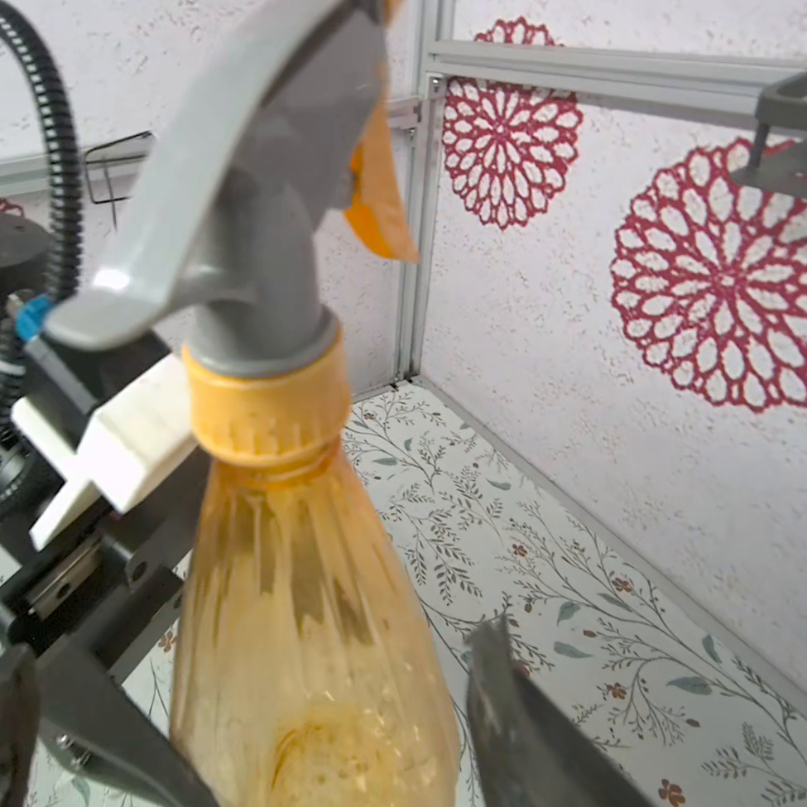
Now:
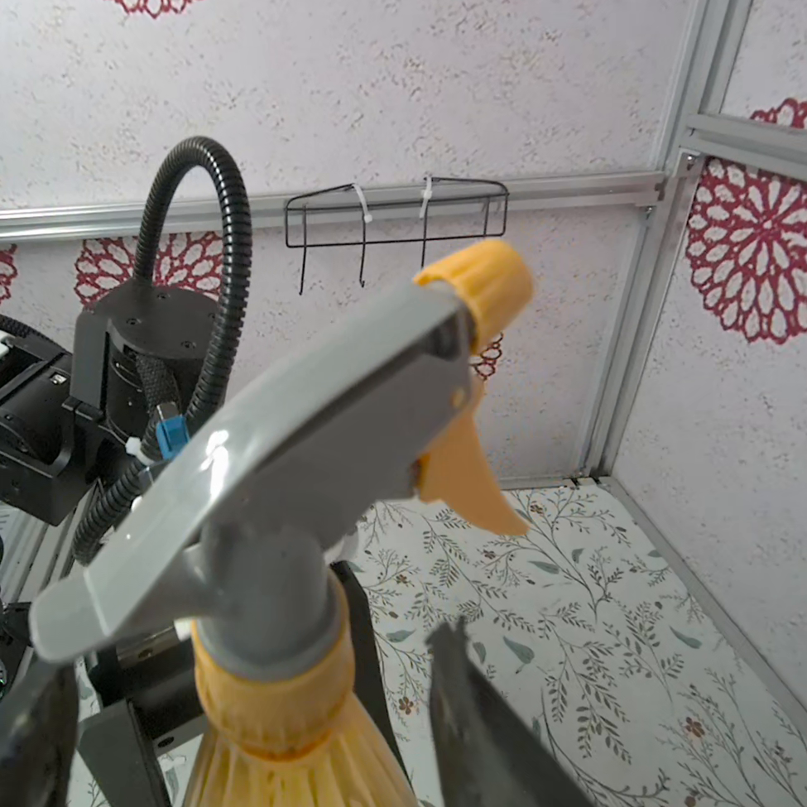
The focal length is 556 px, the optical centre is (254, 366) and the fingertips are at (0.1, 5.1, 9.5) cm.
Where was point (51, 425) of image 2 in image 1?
out of view
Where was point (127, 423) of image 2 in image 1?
out of view
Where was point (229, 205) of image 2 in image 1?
[36, 72]
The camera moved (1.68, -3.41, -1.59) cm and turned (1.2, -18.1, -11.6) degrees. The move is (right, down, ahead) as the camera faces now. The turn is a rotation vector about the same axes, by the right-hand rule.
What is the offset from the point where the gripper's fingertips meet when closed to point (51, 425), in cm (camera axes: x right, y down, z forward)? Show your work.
Same point in image 1: out of view, so can't triangulate
Depth ~ 28.7 cm
Right of the camera ~ -10.5 cm
Down from the camera ~ 2.8 cm
From the fingertips = (right, down, depth) - fingertips = (-10.5, 2.8, 28.7) - (0.1, 5.1, 9.5) = (-10.6, -2.3, 19.2) cm
Between the fingers? no
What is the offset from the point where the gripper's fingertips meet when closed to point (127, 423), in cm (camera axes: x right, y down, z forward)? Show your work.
Same point in image 1: out of view, so can't triangulate
Depth ~ 25.7 cm
Right of the camera = (x - centre x) * depth / focal length = (127 - 254) * 25.7 / 556 = -5.9 cm
Down from the camera = (y - centre y) * depth / focal length = (423 - 366) * 25.7 / 556 = 2.6 cm
From the fingertips = (right, down, depth) - fingertips = (-5.9, 2.6, 25.7) - (0.1, 5.1, 9.5) = (-6.0, -2.5, 16.2) cm
Between the fingers? no
